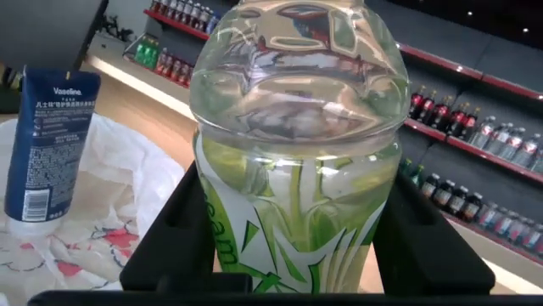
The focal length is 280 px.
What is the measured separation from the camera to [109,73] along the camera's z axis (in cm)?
51.4

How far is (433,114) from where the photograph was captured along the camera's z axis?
160.7 cm

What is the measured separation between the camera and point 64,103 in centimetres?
29.2

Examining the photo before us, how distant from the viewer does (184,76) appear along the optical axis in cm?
195.0

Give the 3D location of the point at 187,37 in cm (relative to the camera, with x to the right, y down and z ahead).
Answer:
(-62.2, -85.7, 207.5)

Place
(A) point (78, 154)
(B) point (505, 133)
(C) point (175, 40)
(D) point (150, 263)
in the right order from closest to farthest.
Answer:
(D) point (150, 263)
(A) point (78, 154)
(B) point (505, 133)
(C) point (175, 40)

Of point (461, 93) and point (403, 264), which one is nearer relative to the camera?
point (403, 264)

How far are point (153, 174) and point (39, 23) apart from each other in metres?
0.40

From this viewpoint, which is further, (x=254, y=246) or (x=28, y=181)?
(x=28, y=181)

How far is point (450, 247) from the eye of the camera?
0.07 metres

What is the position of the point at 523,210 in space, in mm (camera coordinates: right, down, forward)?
(1452, 333, 1570)

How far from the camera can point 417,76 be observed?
191.1cm

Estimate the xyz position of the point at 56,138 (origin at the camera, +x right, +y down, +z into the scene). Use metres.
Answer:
(-0.227, -0.015, 0.292)

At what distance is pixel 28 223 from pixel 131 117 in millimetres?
379

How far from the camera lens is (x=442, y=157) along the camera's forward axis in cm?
171.1

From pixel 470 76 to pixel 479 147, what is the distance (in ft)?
1.48

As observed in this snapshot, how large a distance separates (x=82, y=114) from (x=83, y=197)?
0.13 m

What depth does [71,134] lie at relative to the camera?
311mm

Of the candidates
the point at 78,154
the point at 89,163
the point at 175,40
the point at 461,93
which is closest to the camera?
the point at 78,154

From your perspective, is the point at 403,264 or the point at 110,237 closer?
the point at 403,264

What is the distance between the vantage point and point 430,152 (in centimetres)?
173.3

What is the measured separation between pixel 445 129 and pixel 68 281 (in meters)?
1.82

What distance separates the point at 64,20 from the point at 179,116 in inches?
10.25
